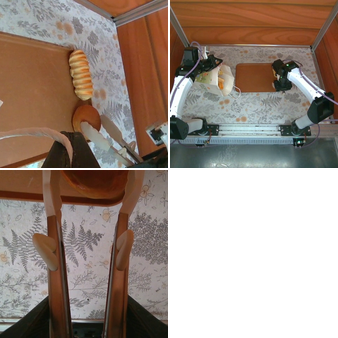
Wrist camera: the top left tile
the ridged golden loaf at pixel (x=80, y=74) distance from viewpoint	55.5 cm
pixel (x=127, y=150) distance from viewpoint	46.0 cm
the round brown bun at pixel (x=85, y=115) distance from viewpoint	53.2 cm
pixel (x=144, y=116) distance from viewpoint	86.6 cm
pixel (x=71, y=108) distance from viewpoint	54.2 cm
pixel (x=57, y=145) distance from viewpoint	7.7 cm
